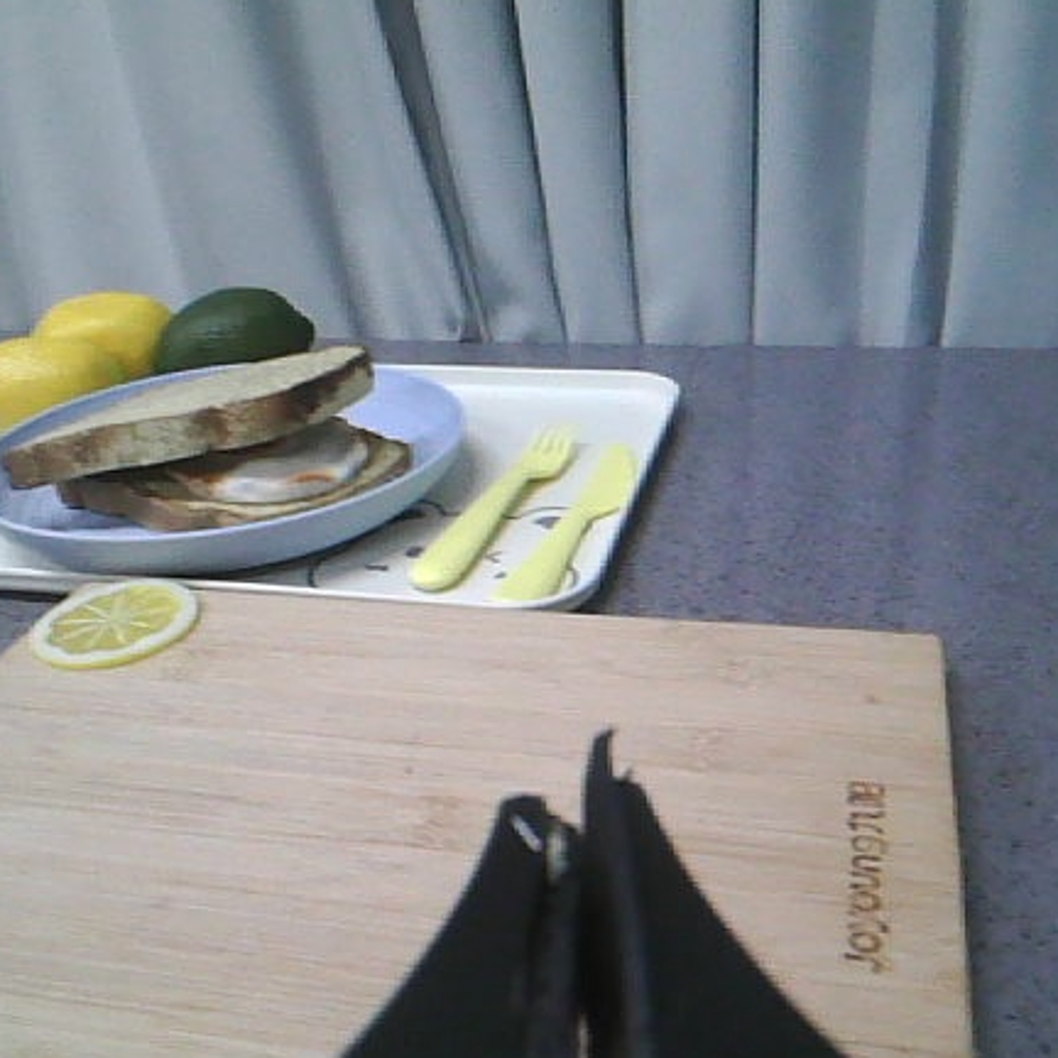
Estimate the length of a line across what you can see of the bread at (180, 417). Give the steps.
Actual span ≈ 16.2 cm
Opposite edges: (6, 452), (371, 380)
Span in the image = √((371 - 6)² + (452 - 380)²) = 372 px
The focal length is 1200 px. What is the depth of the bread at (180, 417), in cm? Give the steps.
Depth = focal length × actual span / span in the image = 1200 × 16.2 / 372 = 52.3 cm
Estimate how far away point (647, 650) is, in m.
0.404
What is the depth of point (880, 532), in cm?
50.8
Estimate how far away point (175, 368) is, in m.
0.681
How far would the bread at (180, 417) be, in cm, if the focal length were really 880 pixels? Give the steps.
Depth = focal length × actual span / span in the image = 880 × 16.2 / 372 = 38.3 cm
